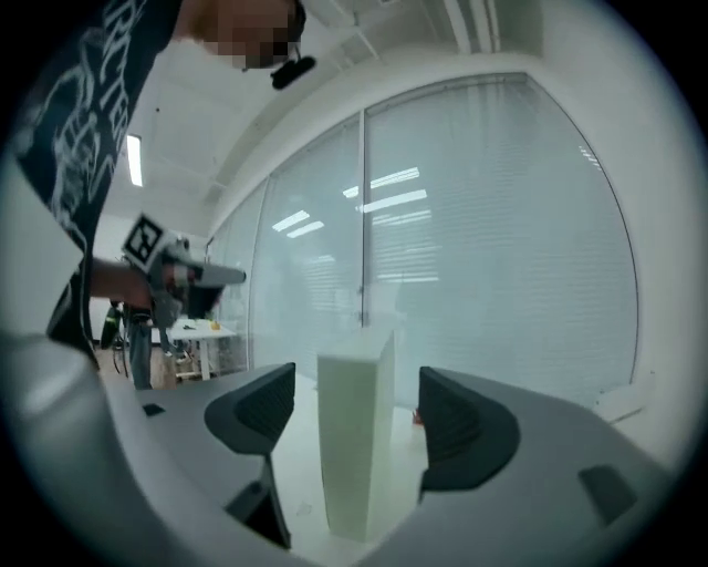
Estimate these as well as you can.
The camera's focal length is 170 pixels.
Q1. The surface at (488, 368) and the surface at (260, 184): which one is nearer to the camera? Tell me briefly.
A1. It's the surface at (488, 368).

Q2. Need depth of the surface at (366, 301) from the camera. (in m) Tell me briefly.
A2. About 0.669 m.

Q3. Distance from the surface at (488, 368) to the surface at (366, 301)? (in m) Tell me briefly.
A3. Roughly 0.488 m in a straight line.

